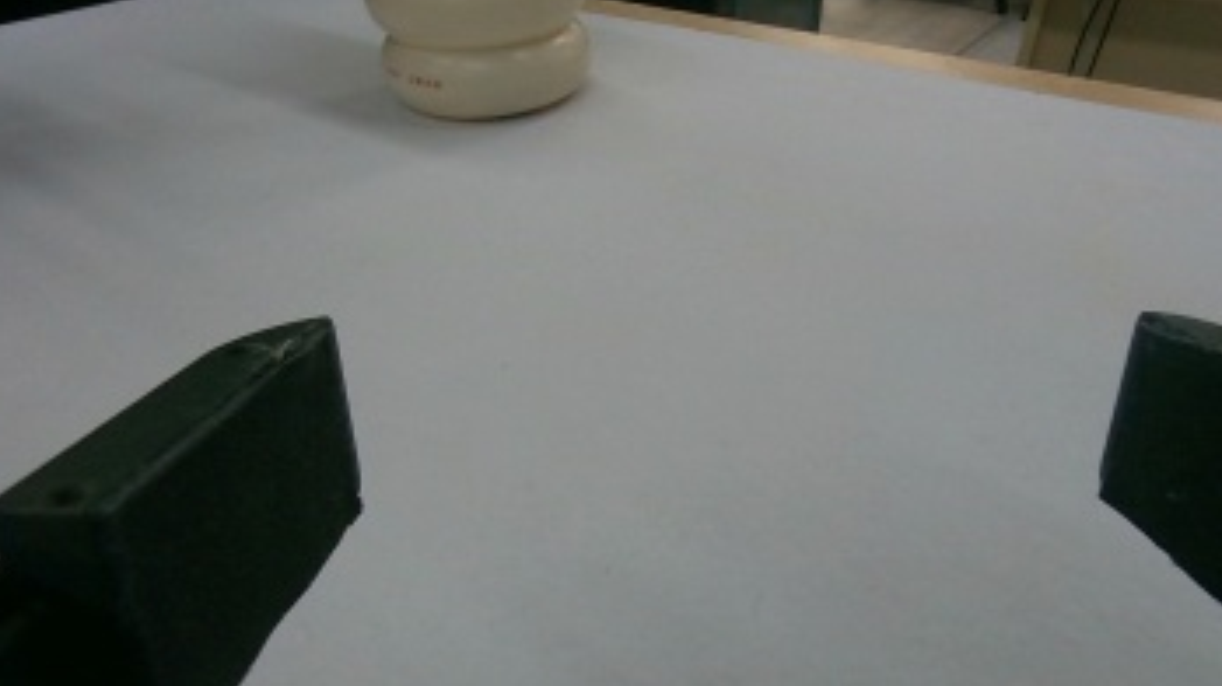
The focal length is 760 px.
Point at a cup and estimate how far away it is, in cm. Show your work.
Location: (477, 26)
Edges: (383, 28), (582, 28)
Size in the image = 582 − 383 = 199 px
True size ≈ 9.1 cm
Distance from the camera = focal length × true size ÷ size in the image = 760 × 9.1 ÷ 199 = 34.8 cm
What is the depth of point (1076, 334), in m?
0.23
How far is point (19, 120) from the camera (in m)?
0.37
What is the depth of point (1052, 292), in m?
0.24
